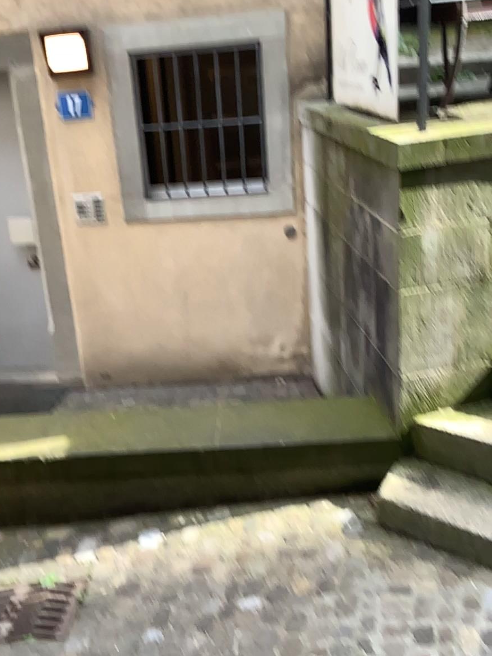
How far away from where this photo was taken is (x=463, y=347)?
3760mm

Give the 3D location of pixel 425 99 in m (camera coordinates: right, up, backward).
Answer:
(0.74, 0.94, -3.82)

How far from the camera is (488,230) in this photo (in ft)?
11.9

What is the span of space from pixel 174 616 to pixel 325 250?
1839mm

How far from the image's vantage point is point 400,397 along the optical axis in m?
3.79

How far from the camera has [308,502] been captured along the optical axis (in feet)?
12.3

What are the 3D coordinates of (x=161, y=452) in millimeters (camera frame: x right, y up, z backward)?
(-365, -538, -3841)

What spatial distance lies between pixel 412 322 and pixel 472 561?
98 centimetres

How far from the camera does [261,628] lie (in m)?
3.00

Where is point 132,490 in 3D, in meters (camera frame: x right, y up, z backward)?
(-0.49, -0.70, -3.84)

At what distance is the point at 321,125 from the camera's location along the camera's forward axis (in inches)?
159

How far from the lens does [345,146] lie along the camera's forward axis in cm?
386

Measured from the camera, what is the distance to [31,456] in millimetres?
3834

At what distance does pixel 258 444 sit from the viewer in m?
3.84

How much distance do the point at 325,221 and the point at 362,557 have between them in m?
1.58
